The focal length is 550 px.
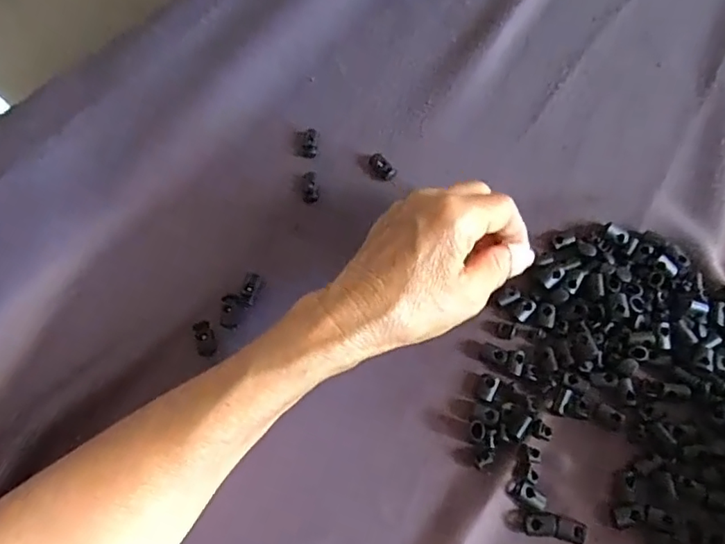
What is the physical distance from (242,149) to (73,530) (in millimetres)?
248

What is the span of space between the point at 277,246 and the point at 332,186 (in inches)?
2.24

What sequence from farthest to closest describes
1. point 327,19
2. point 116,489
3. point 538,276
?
point 327,19 → point 538,276 → point 116,489

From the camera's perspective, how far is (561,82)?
1.305 ft

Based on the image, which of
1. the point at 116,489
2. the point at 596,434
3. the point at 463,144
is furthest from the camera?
the point at 463,144

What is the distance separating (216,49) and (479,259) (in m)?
0.278

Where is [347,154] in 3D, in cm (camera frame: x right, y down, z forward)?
(-1.0, -8.2, 38.9)

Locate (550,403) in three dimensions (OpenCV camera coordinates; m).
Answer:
(0.103, 0.072, 0.297)

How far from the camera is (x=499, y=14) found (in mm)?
433

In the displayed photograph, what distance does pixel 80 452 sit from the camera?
0.267m

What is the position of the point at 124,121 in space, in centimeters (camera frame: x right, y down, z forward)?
(-16.9, -10.8, 40.5)

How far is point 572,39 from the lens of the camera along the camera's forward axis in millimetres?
414

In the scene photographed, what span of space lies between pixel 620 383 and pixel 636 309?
0.144 feet

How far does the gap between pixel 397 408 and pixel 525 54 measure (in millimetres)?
281

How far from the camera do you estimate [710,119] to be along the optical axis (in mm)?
371

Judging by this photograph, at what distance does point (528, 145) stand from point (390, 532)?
0.852ft

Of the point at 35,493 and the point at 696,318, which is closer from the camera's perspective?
the point at 35,493

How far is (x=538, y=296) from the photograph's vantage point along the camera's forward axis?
0.324 m

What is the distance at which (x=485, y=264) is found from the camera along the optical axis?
0.289m

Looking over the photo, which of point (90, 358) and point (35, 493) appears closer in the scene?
point (35, 493)

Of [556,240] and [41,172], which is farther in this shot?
[41,172]

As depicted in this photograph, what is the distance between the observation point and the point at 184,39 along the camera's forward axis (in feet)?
1.429

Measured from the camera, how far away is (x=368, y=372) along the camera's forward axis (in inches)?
12.26
